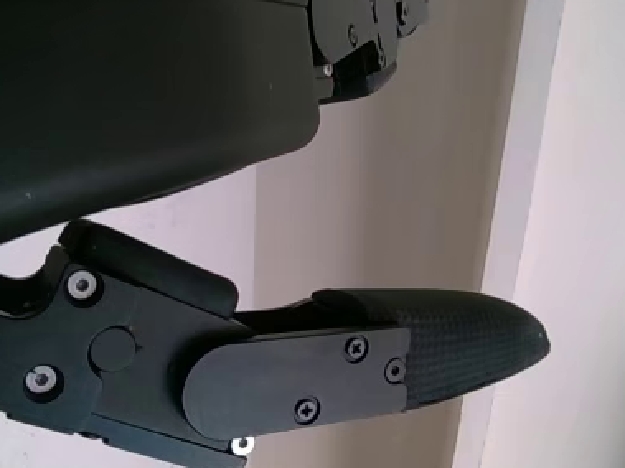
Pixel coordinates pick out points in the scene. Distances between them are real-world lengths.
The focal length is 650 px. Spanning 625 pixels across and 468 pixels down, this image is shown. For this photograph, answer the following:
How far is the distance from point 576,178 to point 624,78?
0.186ft

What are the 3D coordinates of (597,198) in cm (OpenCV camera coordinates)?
(16.0, -1.9, 37.9)

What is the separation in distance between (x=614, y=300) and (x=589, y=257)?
1.21 inches

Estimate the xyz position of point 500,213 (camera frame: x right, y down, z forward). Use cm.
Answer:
(10.2, -1.1, 36.2)

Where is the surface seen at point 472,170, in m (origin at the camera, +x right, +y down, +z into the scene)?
(0.097, -0.038, 0.406)

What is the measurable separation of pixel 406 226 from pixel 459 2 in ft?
0.446

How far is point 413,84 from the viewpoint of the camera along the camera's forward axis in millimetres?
402

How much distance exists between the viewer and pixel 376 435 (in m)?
0.448

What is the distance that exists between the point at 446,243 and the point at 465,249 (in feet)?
0.042

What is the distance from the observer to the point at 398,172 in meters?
0.418

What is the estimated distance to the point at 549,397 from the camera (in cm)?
41.2

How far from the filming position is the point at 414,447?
1.440 feet

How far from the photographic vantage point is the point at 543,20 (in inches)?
13.12

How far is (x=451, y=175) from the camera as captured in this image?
0.411m

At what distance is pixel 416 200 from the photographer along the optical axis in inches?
16.56

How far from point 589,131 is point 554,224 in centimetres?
5.5

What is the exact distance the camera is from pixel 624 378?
0.403 meters
